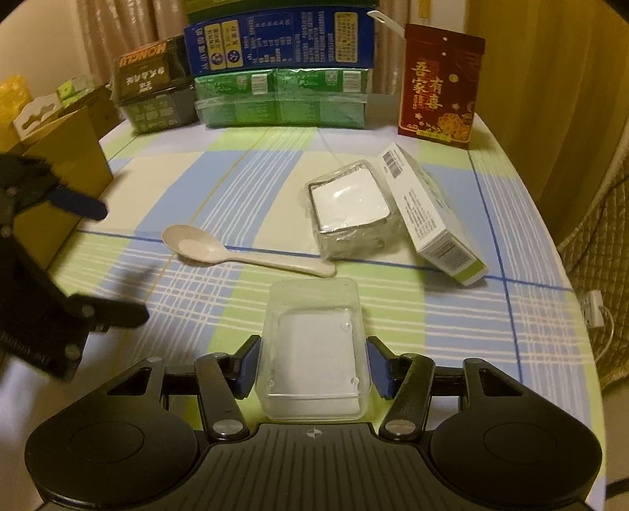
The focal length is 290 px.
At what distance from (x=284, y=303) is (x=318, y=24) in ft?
1.17

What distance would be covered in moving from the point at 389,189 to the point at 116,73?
0.51 meters

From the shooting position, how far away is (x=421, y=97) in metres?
0.32

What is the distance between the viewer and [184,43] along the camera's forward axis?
340 mm

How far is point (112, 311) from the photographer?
0.13 metres

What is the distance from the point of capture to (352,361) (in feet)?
0.46

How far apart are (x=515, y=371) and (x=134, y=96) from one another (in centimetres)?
63.2

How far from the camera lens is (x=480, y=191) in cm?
29.3

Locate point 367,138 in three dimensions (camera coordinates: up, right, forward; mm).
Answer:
(186, 74, 373)

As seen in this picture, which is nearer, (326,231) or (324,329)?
(324,329)

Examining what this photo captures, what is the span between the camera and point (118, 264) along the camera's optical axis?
0.25m

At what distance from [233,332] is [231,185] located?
0.18m

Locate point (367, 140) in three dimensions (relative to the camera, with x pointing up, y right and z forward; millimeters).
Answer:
(179, 73, 369)

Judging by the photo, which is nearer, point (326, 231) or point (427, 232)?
point (427, 232)

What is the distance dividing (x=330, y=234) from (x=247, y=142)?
25.0 cm

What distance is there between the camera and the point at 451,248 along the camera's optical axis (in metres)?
0.18

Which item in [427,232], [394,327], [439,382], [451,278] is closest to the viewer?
[439,382]

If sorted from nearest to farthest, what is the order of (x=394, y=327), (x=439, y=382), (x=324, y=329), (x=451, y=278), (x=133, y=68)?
(x=439, y=382)
(x=324, y=329)
(x=394, y=327)
(x=451, y=278)
(x=133, y=68)

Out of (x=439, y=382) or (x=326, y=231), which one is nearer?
(x=439, y=382)

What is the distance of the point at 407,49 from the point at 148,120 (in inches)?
17.96

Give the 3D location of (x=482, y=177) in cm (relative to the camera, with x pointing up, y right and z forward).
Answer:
(11.9, 21.1, 31.0)

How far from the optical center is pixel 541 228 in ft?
0.82

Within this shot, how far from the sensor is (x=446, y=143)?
357 millimetres
